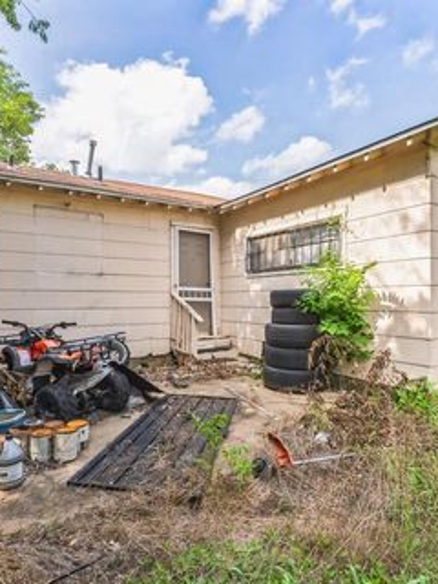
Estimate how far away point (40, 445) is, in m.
2.906
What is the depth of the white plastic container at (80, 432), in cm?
313.5
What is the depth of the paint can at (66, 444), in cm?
293.6
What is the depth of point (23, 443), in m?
2.936
